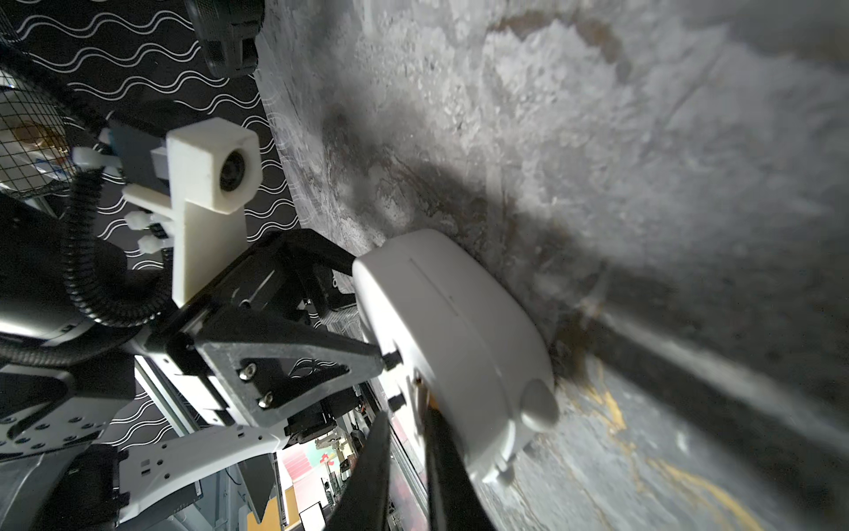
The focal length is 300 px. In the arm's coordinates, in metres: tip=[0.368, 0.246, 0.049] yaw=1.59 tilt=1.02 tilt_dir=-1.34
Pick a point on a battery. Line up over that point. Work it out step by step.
Battery: pixel (423, 393)
Going straight down, the gripper lands at: (516, 359)
Gap right in the picture ≈ -0.004 m
Gap up in the picture ≈ 0.008 m (measured in the arm's xy plane; from this camera angle, the point appears below the landing spot)
Picture right, in the arm's axes = (cos(yaw), sin(yaw)) = (cos(1.59), sin(1.59)) = (-0.019, 1.000)
Picture up, in the arm's axes = (-sin(yaw), cos(yaw)) = (-1.000, -0.019)
Move = gap right * picture right + gap up * picture up = -0.004 * (-0.019, 1.000) + 0.008 * (-1.000, -0.019) = (-0.008, -0.004) m
New position = tip + move = (0.368, 0.246) + (-0.008, -0.004) = (0.360, 0.242) m
Distance to move = sqrt((-0.008)^2 + (-0.004)^2) = 0.009 m
Lined up before the move (within 0.02 m)? 0.009 < 0.02, so yes
